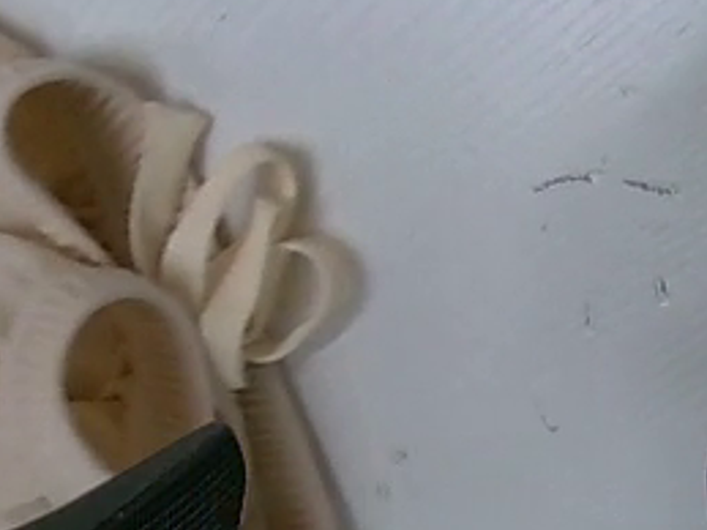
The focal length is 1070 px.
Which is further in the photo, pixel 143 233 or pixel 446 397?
pixel 143 233

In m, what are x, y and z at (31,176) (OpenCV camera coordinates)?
(-0.093, -0.025, 0.331)

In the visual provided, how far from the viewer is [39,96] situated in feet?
1.047

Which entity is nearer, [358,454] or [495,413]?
[495,413]

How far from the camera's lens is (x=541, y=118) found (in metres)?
0.258

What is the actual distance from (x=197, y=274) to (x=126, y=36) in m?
0.068

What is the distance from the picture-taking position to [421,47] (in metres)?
0.266

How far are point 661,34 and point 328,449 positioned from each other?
0.522 ft

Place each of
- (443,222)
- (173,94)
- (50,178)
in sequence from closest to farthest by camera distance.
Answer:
(443,222), (173,94), (50,178)

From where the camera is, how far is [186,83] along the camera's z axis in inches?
11.89

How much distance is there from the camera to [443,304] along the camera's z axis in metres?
0.289

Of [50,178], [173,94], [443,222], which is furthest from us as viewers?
[50,178]

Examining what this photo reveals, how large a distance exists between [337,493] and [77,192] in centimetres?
11.8

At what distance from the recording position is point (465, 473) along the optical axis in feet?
1.010

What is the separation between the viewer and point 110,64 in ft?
1.022

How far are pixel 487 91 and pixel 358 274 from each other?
65mm

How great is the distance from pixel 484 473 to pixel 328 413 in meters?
0.050

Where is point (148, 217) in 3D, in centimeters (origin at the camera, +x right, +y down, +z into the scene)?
(-5.8, -1.3, 32.2)

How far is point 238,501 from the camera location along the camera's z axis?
6.02 inches

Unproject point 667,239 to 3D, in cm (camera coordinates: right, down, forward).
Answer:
(7.7, -0.6, 25.5)

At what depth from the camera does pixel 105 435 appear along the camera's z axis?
342 mm

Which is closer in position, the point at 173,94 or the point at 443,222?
the point at 443,222

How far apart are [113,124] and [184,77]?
0.091ft
